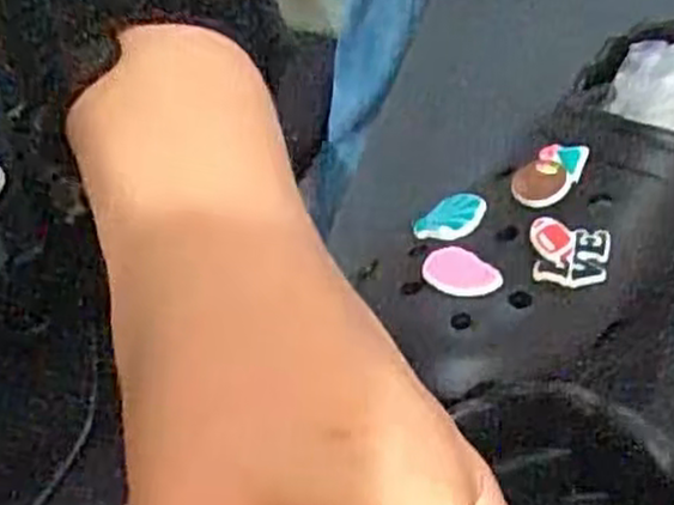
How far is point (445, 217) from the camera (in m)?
0.323
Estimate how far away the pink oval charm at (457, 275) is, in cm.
29.9
